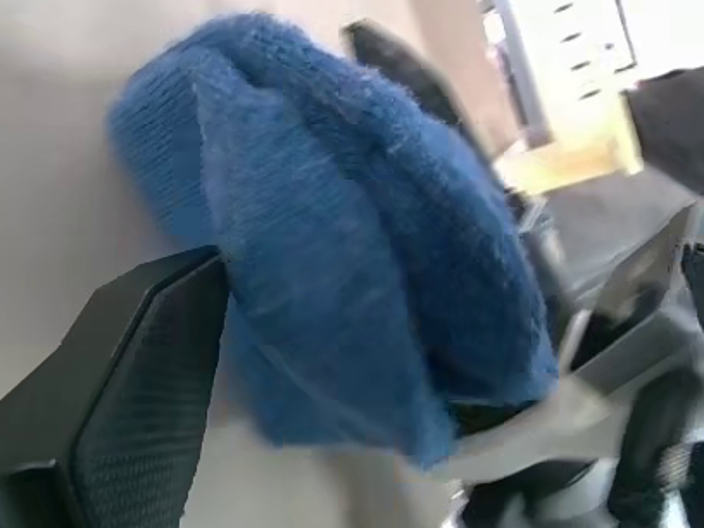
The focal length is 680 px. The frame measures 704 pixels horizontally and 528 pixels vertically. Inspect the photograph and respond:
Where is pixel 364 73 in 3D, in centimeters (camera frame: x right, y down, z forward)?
(0.2, -2.7, 9.4)

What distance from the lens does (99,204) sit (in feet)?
0.39

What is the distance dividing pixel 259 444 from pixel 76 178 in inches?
2.67

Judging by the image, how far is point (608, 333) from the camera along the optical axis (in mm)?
146

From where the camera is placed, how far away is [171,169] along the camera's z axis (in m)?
0.12

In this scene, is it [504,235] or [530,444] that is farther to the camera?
[530,444]

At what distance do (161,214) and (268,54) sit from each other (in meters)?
0.04

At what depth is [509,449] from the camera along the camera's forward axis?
0.17 meters

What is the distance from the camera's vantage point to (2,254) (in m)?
0.10

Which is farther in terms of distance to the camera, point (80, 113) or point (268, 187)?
point (80, 113)

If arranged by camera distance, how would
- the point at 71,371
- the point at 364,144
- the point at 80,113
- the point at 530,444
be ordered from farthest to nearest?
1. the point at 530,444
2. the point at 80,113
3. the point at 364,144
4. the point at 71,371

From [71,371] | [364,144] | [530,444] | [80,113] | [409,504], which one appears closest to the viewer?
[71,371]

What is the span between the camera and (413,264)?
97mm

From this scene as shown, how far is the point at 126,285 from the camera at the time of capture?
0.09 metres

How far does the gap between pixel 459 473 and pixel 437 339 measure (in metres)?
0.10

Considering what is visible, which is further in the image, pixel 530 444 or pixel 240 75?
pixel 530 444

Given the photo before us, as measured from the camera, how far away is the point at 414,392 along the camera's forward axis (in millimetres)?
101

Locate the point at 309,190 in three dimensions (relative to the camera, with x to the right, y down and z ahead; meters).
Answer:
(-0.006, -0.010, 0.094)

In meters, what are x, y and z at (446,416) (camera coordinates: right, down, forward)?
(0.015, 0.024, 0.110)

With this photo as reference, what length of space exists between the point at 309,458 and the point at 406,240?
0.09 m

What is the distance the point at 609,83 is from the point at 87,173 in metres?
0.35

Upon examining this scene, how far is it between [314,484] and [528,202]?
0.10m

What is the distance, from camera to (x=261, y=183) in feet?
0.31
